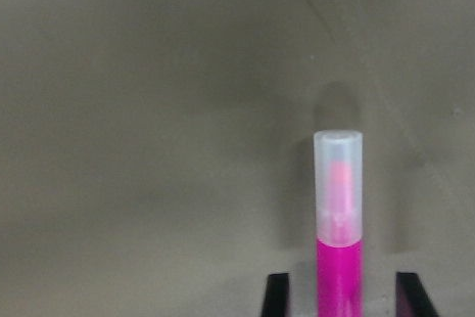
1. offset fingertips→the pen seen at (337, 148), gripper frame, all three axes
left by 0.2 centimetres, then up by 5.2 centimetres, then back by 0.3 centimetres
